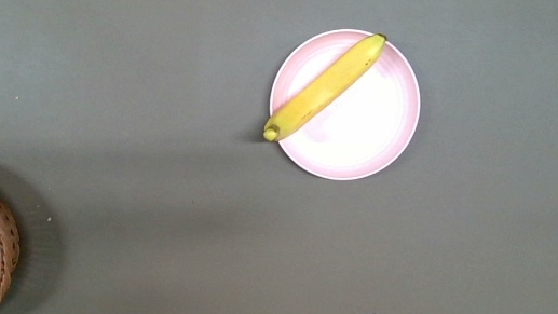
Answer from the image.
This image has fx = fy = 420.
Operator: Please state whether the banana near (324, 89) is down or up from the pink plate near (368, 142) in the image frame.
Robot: Up
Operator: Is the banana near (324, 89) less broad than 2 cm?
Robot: No
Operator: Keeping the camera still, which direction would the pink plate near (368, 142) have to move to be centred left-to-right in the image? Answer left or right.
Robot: Left
